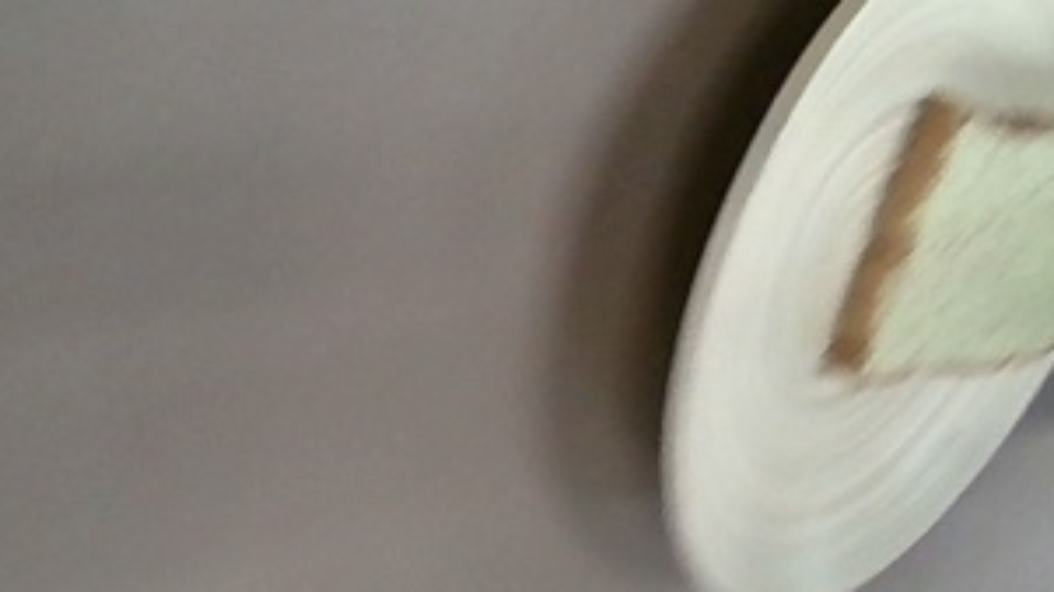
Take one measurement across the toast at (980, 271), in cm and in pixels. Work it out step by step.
True span ≈ 10.7 cm
Edges: (944, 372), (1034, 125)
Apparent span = √((1034 − 944)² + (372 − 125)²) = 263 px
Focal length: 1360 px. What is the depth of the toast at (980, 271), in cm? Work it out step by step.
Distance from the camera = focal length × true span / apparent span = 1360 × 10.7 / 263 = 55.3 cm
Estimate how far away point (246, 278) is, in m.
0.37
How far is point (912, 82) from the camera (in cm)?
50.1
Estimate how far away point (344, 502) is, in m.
0.43
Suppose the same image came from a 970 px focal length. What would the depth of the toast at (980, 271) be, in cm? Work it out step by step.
Distance from the camera = focal length × true span / apparent span = 970 × 10.7 / 263 = 39.5 cm
